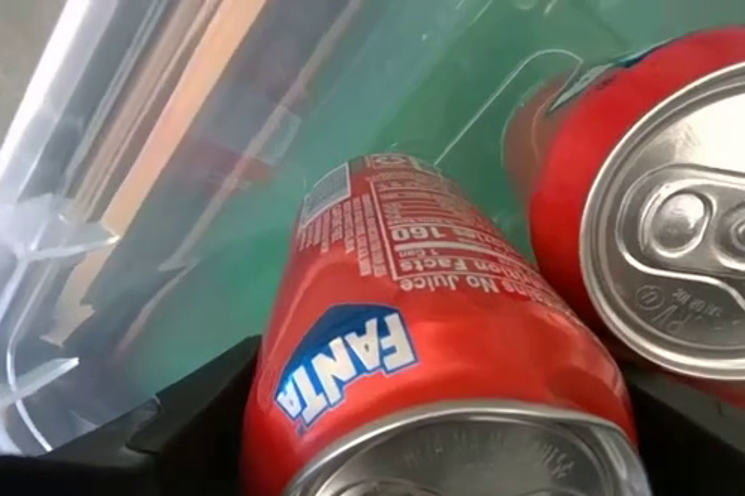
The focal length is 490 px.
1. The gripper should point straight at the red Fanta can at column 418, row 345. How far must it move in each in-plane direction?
Left by 0 inches, then up by 1 inch
